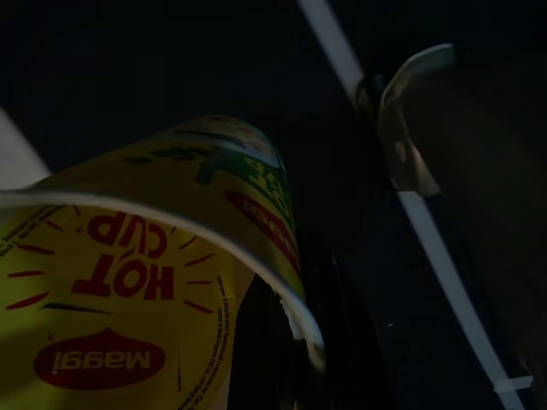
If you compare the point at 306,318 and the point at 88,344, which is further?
the point at 88,344

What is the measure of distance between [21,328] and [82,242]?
0.081 feet

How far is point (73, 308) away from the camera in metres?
0.093

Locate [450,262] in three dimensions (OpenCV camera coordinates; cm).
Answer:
(32.6, 10.9, 64.8)

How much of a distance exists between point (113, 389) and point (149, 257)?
3.9cm

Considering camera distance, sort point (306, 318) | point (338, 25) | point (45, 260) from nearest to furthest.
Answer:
point (306, 318) → point (45, 260) → point (338, 25)

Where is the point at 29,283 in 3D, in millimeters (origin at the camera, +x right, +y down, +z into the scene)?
(-62, 20, 86)

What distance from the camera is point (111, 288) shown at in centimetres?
10.2

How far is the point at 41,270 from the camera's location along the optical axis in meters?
0.088

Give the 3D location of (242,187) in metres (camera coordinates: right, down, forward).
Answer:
(-0.007, -0.003, 0.070)

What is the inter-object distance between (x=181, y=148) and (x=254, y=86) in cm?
53.7

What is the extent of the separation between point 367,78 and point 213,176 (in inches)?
21.33

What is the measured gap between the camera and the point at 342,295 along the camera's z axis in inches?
2.63

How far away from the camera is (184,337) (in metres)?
0.108

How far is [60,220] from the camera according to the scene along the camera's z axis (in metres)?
0.089

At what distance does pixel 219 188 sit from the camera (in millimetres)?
64

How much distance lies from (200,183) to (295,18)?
555mm

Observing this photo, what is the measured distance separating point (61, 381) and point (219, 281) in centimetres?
5.3

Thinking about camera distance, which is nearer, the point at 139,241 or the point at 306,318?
the point at 306,318

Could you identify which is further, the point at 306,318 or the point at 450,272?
the point at 450,272

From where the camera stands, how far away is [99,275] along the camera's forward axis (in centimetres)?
10.0

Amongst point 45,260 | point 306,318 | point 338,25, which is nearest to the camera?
point 306,318

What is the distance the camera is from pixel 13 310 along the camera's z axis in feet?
0.274
